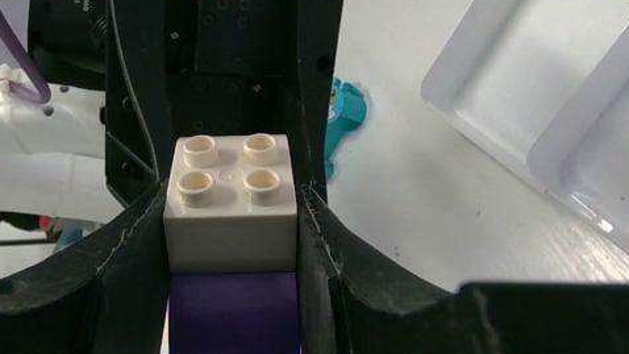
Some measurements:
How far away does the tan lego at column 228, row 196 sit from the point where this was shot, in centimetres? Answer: 13 cm.
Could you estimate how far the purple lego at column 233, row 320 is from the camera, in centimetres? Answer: 12 cm.
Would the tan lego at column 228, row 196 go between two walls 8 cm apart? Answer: Yep.
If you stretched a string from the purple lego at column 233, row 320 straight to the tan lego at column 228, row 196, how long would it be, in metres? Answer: 0.03 m.
